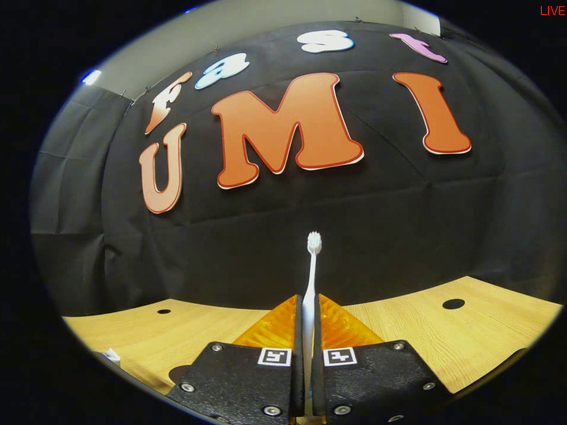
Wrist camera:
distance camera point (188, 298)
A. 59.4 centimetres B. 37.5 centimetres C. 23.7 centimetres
A
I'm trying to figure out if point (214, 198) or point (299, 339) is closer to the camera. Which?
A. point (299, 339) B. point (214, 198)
A
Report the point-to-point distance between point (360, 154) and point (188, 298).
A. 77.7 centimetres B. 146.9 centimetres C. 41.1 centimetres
A
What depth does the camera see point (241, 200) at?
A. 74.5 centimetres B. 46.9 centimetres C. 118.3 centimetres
B
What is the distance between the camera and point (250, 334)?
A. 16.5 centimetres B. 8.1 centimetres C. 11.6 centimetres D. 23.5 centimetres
B
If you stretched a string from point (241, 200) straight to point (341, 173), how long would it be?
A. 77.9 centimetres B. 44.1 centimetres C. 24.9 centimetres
C
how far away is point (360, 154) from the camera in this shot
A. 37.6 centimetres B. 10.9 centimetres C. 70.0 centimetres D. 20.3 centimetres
A
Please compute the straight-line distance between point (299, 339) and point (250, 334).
2.6 centimetres
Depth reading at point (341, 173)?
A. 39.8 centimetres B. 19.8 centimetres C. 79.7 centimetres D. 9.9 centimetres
A
